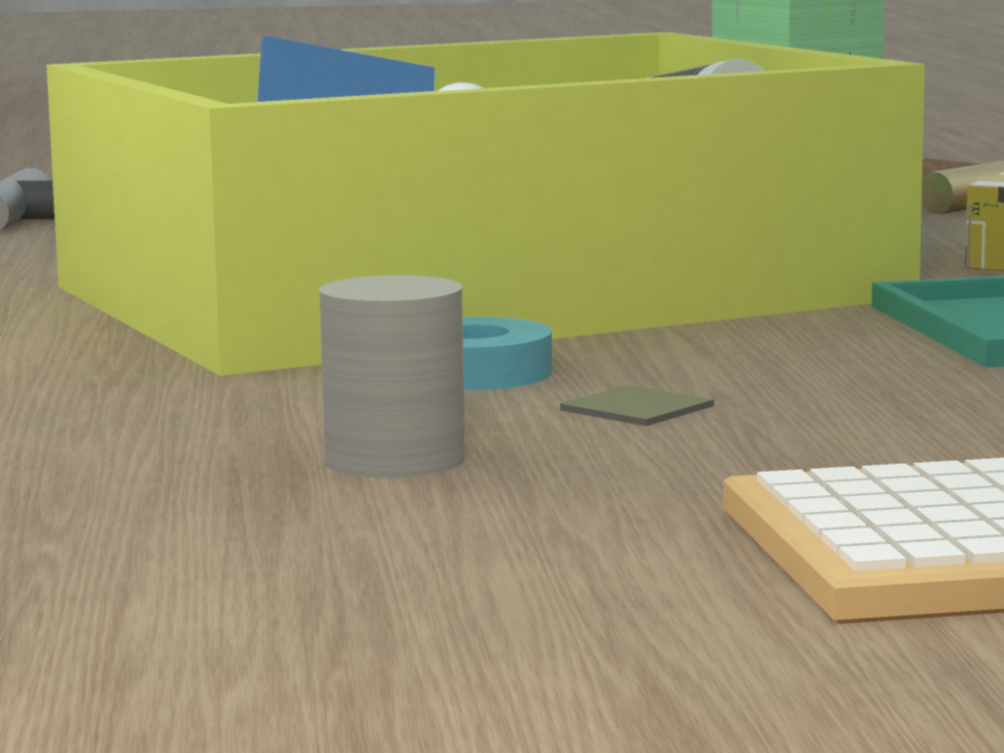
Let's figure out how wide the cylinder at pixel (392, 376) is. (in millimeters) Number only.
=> 53
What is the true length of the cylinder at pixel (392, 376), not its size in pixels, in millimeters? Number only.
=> 80
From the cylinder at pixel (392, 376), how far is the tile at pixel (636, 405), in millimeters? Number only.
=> 145
